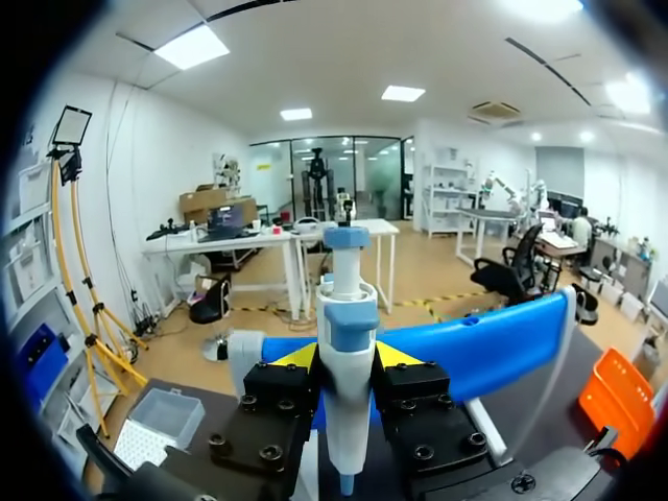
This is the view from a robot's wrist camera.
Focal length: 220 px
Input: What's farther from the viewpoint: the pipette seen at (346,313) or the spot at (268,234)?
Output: the spot at (268,234)
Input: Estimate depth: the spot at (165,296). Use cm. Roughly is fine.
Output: 196 cm
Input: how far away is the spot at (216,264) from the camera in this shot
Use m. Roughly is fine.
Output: 2.74 m
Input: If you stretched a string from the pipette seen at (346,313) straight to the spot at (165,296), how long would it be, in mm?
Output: 2868 mm
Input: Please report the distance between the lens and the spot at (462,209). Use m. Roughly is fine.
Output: 2.84 m
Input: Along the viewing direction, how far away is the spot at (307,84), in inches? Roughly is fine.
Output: 94 in
